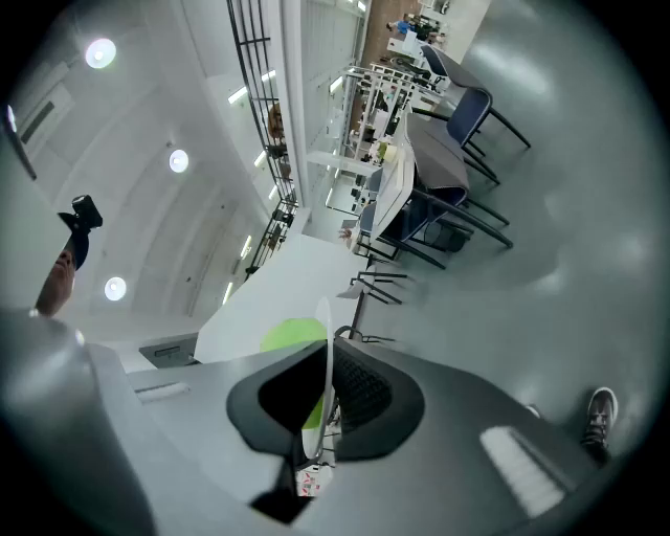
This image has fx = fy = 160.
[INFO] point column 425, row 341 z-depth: 1.21 meters.
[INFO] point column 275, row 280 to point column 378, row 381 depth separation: 3.50 meters.
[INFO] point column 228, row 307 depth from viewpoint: 3.44 meters.
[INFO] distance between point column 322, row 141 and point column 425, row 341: 5.18 meters.
